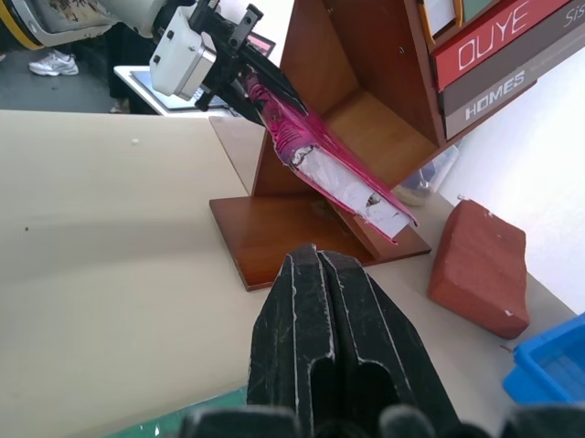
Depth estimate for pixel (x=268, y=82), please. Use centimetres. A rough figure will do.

Its depth is about 28 cm.

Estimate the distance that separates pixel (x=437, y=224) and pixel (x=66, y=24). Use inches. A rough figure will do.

About 23 in apart.

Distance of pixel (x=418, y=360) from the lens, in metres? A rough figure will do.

Approximately 0.06 m.

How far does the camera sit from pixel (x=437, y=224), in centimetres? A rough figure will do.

Estimated at 64 cm.

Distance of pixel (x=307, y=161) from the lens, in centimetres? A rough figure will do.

Looks like 24 cm.

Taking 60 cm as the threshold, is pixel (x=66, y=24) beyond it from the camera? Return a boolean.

false

